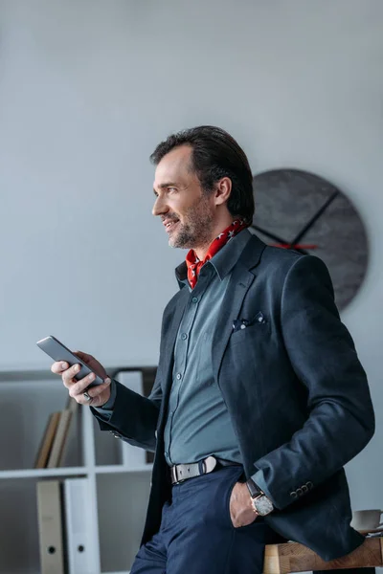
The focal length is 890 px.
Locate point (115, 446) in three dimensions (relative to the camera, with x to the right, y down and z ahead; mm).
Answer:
(-306, 640, 3559)

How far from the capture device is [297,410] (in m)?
1.78

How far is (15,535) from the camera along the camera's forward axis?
343 centimetres

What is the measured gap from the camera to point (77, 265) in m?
3.67

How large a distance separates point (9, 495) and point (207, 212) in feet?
6.02

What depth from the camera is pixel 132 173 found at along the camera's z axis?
3775 mm

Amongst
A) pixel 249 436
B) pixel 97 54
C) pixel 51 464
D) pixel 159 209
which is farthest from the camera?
pixel 97 54

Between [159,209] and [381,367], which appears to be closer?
[159,209]

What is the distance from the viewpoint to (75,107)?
3.79 metres

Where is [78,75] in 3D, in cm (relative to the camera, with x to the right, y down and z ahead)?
(-49, -91, 381)

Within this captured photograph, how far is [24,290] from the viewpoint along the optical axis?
11.9ft

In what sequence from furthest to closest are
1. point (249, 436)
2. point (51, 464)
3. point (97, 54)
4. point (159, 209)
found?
point (97, 54), point (51, 464), point (159, 209), point (249, 436)

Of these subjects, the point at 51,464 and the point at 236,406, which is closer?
the point at 236,406

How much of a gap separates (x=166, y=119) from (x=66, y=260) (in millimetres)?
753

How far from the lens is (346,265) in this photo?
148 inches

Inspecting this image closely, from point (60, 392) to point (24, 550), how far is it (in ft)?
2.04

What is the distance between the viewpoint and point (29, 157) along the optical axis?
3.74 meters

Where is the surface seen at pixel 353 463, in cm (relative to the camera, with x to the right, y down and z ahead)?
(67, 73, 364)

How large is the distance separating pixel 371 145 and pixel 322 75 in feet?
1.25

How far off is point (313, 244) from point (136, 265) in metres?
0.76

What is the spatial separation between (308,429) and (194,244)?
611 millimetres

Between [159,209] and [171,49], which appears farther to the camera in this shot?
[171,49]

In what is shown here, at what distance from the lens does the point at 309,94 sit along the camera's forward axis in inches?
154
